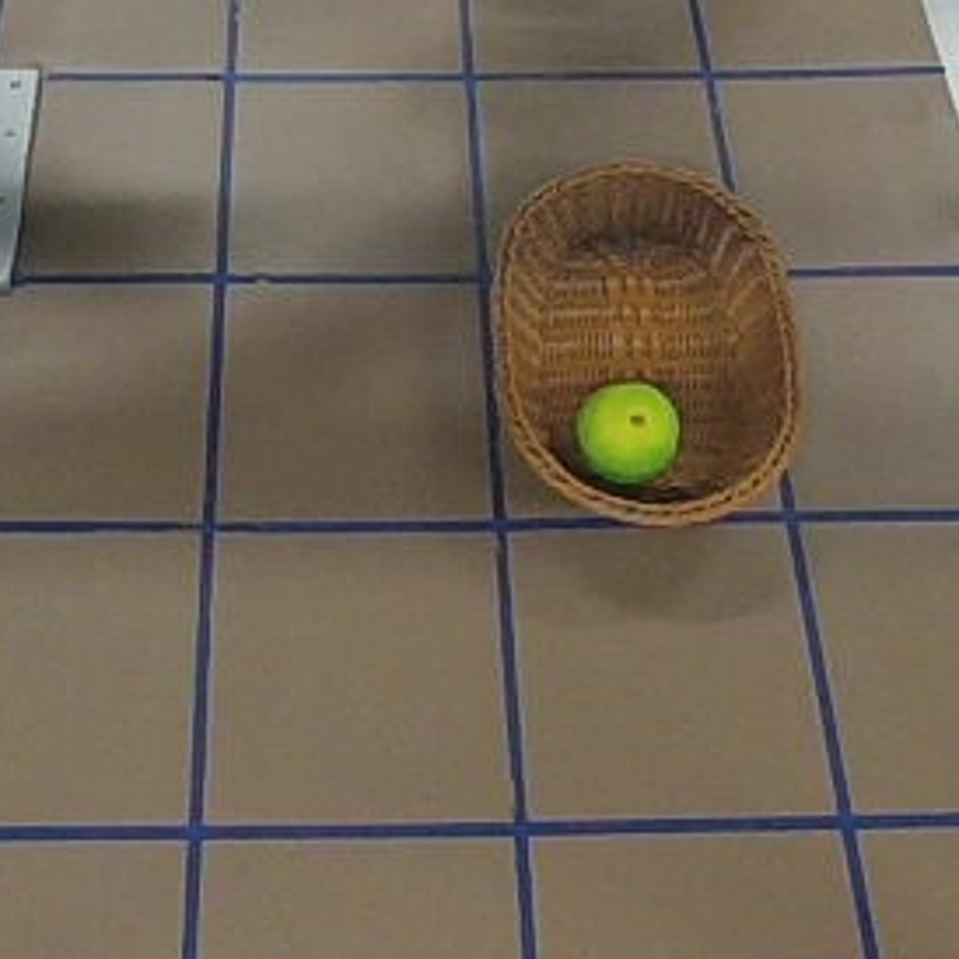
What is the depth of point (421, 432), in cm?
110.5
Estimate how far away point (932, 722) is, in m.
0.98
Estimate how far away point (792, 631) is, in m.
1.01
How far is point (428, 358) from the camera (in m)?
1.14
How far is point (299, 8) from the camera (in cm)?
134.6
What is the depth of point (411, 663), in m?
1.00
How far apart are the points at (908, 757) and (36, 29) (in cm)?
103.8
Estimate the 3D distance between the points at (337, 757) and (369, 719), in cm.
3.7
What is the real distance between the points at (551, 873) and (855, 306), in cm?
56.6
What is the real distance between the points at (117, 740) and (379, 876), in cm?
22.0
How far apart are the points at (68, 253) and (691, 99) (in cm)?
62.5
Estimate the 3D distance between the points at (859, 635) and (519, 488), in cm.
28.6
